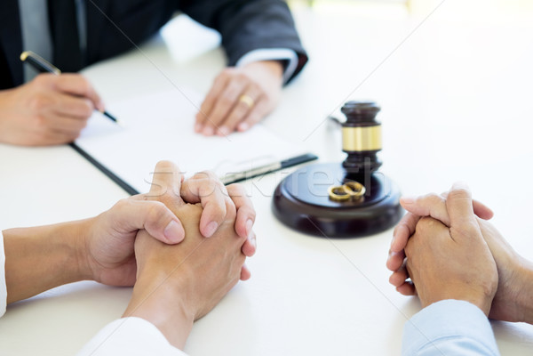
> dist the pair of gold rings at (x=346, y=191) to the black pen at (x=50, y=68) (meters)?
That's roughly 0.427m.
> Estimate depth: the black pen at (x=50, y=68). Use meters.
The black pen at (x=50, y=68) sits about 1.015m away.
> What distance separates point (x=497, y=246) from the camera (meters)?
Point (x=497, y=246) sits about 0.665m away.
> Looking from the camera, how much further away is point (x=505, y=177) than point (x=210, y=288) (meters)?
0.144m behind.
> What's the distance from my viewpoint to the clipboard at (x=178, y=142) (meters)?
It's roughly 0.917m from the lens.
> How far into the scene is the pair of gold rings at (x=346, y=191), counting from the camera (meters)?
I'd say 0.770m.
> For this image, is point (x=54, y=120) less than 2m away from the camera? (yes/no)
Yes
